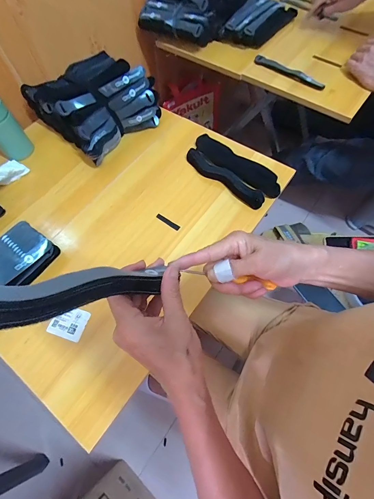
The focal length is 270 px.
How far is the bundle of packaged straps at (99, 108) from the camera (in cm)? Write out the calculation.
Edges: (51, 129), (143, 67)
Actual size ≈ 24.3 cm
Size in pixels = √((143 − 51)² + (129 − 67)²) = 111 px
Distance = focal length × actual size / size in pixels = 270 × 24.3 / 111 = 59.1 cm
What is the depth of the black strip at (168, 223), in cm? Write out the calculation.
Edges: (156, 215), (179, 229)
Actual size ≈ 5.1 cm
Size in pixels = √((179 − 156)² + (229 − 215)²) = 27 px
Distance = focal length × actual size / size in pixels = 270 × 5.1 / 27 = 51.0 cm
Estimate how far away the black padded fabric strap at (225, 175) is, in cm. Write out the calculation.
Edges: (186, 154), (262, 204)
Actual size ≈ 18.2 cm
Size in pixels = √((262 − 186)² + (204 − 154)²) = 91 px
Distance = focal length × actual size / size in pixels = 270 × 18.2 / 91 = 54.0 cm
